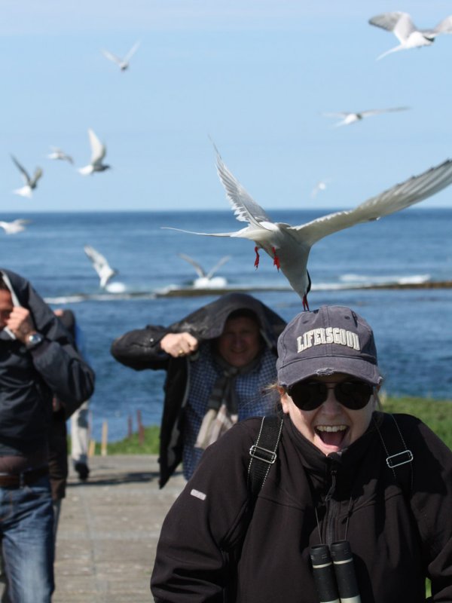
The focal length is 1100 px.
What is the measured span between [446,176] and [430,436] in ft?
3.67

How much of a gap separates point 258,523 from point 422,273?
7352 cm

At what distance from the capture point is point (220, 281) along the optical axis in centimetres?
6519

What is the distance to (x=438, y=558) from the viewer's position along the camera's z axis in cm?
269

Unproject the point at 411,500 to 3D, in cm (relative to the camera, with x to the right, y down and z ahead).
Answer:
(46, 49, 271)

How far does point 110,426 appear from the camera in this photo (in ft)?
70.2

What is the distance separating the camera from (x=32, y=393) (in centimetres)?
485

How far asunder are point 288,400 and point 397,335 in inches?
1482

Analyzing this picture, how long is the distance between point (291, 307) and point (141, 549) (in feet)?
132

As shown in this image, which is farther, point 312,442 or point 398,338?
point 398,338

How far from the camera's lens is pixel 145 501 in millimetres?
9734

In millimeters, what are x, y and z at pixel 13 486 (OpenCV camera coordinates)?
(-904, 788, 4676)

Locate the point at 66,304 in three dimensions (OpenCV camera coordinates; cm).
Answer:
(-780, 13, 5375)

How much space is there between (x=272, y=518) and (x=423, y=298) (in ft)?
178

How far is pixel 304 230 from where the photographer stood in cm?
420

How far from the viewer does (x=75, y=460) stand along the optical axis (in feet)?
35.3

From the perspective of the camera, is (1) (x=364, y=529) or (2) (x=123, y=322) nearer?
(1) (x=364, y=529)

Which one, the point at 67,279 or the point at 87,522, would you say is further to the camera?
the point at 67,279

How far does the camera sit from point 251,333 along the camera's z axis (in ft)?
18.0

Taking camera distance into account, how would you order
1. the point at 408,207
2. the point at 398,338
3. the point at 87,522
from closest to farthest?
the point at 408,207, the point at 87,522, the point at 398,338

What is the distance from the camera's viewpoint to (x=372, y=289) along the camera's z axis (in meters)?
60.5

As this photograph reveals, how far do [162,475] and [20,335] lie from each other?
1.20 m

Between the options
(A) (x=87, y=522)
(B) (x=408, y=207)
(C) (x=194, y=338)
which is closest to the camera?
(B) (x=408, y=207)
